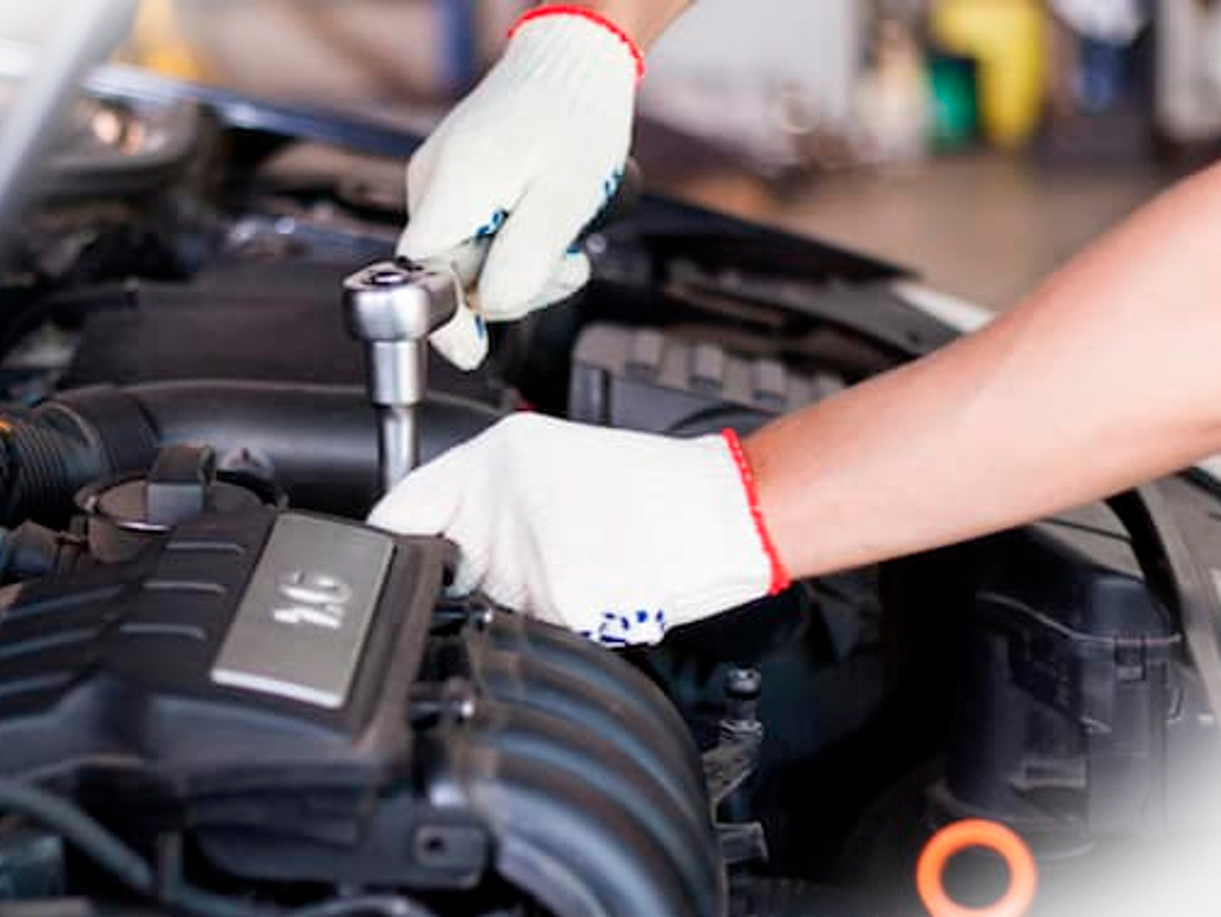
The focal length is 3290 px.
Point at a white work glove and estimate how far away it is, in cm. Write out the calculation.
Location: (594, 526)
Endpoints: (385, 497), (774, 555)
Span in pixels = sqrt((774 - 385)^2 + (555 - 497)^2) = 393 px
Actual span: about 18.3 cm
Depth = focal length * actual span / span in pixels = 3290 * 18.3 / 393 = 153.2 cm
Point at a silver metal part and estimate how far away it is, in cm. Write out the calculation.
Location: (397, 349)
Endpoints: (392, 487), (400, 261)
Span in pixels = sqrt((400 - 392)^2 + (487 - 261)^2) = 226 px
Actual span: about 10.3 cm
Depth = focal length * actual span / span in pixels = 3290 * 10.3 / 226 = 149.9 cm
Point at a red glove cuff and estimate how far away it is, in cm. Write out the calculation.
Location: (757, 514)
Endpoints: (728, 429), (781, 589)
Span in pixels = sqrt((781 - 728)^2 + (589 - 429)^2) = 169 px
Actual span: about 7.9 cm
Depth = focal length * actual span / span in pixels = 3290 * 7.9 / 169 = 153.8 cm
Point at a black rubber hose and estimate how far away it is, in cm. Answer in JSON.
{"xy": [176, 417], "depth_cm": 170.5}
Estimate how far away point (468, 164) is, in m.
1.628
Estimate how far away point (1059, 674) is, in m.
1.576
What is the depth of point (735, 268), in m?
2.222
